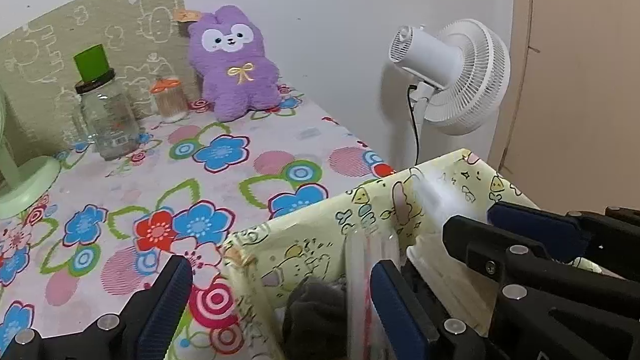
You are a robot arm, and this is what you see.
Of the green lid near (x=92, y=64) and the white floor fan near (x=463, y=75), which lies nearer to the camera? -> the green lid
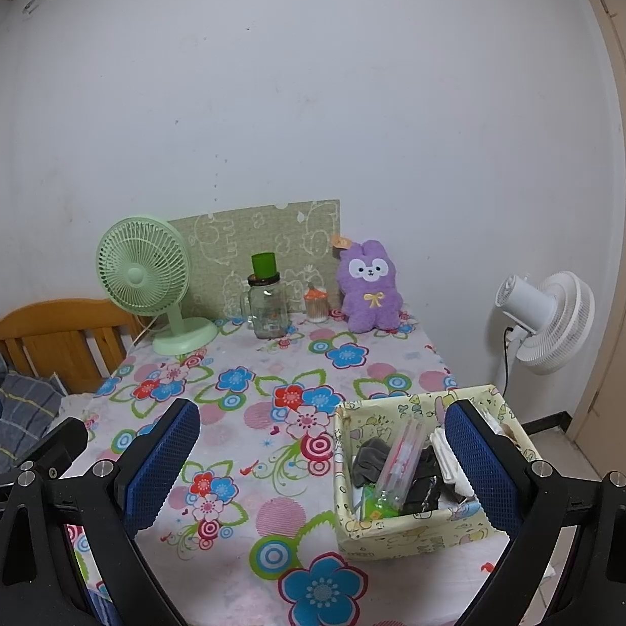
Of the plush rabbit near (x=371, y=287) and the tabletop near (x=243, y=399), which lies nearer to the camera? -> the tabletop
